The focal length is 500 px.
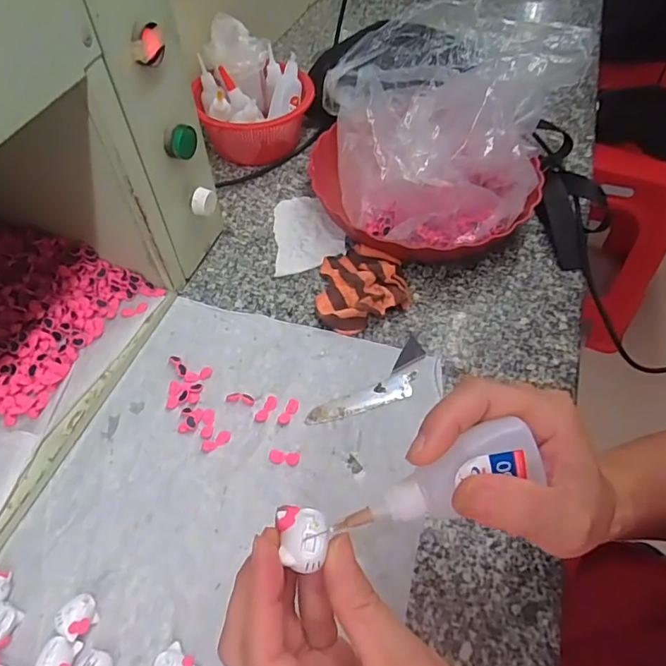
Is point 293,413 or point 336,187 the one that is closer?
point 293,413

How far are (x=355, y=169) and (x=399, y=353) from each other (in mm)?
210

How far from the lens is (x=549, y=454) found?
0.220 m

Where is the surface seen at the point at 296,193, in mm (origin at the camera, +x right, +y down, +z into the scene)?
(-44, -168, 594)

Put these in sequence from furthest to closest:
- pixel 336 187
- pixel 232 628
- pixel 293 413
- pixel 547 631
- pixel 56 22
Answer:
pixel 336 187 → pixel 293 413 → pixel 547 631 → pixel 56 22 → pixel 232 628

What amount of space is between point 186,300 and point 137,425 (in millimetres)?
139

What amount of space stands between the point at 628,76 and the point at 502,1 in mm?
568

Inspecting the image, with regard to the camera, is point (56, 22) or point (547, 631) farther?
point (547, 631)

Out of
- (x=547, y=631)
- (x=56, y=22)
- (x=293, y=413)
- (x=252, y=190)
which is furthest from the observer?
(x=252, y=190)

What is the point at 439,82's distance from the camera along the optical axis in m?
0.557

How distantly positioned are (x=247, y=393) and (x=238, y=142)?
329 mm

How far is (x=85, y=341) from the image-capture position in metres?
0.439

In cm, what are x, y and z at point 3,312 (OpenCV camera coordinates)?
(-29.6, -1.9, 44.1)

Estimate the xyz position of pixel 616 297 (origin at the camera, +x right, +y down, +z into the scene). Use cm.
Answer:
(68.0, -8.7, 121.8)

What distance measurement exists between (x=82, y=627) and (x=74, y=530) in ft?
0.227

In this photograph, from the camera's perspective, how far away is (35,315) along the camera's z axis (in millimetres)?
444

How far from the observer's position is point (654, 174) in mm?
1019

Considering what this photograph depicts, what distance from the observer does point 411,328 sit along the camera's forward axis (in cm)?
48.0

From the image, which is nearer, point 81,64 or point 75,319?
point 81,64

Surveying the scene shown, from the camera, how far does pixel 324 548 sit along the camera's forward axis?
213 mm

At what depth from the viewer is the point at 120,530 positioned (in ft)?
1.212

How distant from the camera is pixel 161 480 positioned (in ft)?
1.278

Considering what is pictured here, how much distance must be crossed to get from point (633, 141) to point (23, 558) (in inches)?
47.80
